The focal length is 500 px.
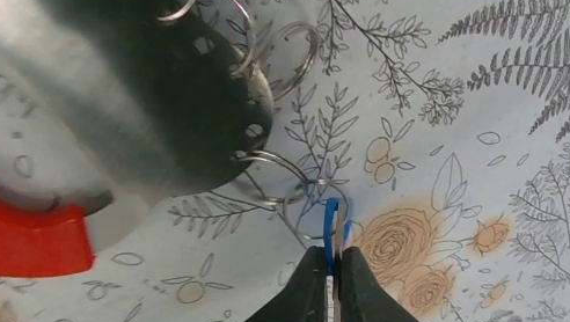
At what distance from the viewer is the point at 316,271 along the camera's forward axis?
0.380ft

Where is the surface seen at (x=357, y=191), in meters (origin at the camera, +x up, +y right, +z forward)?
(-0.011, 0.025, 0.171)

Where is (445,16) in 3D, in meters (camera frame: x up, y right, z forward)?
(0.044, 0.049, 0.150)

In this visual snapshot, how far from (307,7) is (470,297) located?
170mm

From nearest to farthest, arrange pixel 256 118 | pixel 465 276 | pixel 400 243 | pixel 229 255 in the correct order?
pixel 256 118, pixel 229 255, pixel 400 243, pixel 465 276

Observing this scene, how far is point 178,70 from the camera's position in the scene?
0.402 ft

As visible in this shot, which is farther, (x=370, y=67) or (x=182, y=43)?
(x=370, y=67)

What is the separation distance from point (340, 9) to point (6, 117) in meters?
0.085

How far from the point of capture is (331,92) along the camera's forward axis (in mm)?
148

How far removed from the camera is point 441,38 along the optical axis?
0.153m

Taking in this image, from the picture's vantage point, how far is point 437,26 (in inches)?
5.92

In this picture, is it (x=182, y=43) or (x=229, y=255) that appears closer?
(x=182, y=43)

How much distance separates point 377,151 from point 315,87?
35mm

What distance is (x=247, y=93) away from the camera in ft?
0.437

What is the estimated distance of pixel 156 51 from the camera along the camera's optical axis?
0.390ft

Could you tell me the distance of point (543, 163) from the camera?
205 mm

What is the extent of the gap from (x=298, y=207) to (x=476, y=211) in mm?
85

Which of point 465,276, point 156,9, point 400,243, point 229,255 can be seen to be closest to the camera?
point 156,9

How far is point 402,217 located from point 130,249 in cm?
9.7

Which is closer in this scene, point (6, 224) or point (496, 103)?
point (6, 224)

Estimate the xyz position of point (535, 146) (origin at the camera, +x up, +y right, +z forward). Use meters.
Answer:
(0.006, 0.103, 0.196)

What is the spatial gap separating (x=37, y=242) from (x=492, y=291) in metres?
0.203

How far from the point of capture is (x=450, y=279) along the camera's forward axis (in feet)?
0.720
